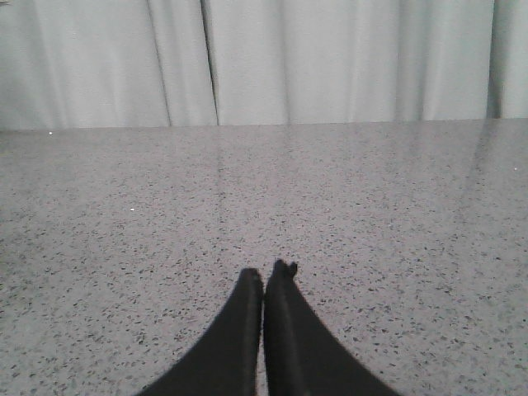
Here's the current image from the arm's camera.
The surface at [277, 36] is 12.6 cm above the tabletop.
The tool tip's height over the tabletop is 9.1 cm.
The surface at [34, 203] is 0.0 cm above the tabletop.
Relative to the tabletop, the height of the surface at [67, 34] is 13.6 cm.
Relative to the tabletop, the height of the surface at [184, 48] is 11.4 cm.
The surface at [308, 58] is 9.3 cm above the tabletop.
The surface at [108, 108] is 3.2 cm above the tabletop.
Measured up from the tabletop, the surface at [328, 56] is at 9.6 cm.
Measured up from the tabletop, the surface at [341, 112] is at 1.6 cm.
